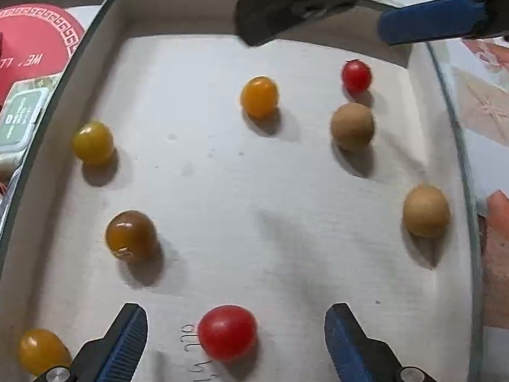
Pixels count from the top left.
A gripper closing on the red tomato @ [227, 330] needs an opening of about 1 in.
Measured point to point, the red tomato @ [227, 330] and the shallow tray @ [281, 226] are 2 in apart.
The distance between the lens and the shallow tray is 6 in.
